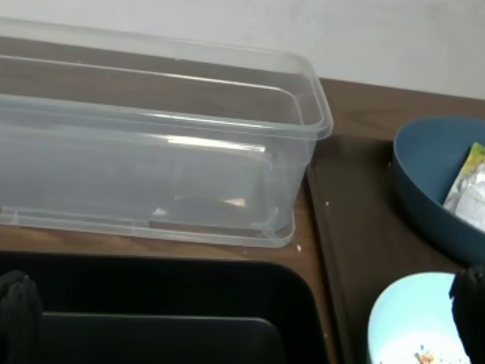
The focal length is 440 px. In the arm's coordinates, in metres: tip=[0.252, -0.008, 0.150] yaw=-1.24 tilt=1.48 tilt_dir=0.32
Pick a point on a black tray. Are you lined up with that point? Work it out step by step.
Black tray: at (150, 318)
Where the gripper would land if lowered straight down: below the picture
Gap right in the picture ~ -0.028 m
Gap up in the picture ~ 0.106 m
Picture right, in the arm's axes = (cos(yaw), sin(yaw)) = (cos(-1.24), sin(-1.24)) = (0.325, -0.946)
Picture up, in the arm's axes = (-sin(yaw), cos(yaw)) = (0.946, 0.325)
Move = gap right * picture right + gap up * picture up = -0.028 * (0.325, -0.946) + 0.106 * (0.946, 0.325) = (0.091, 0.061) m
New position = tip + move = (0.252, -0.008) + (0.091, 0.061) = (0.343, 0.053) m
Distance to move = sqrt(0.091**2 + 0.061**2) = 0.110 m
Lined up (within 0.02 m)? 0.110 >= 0.02, so no
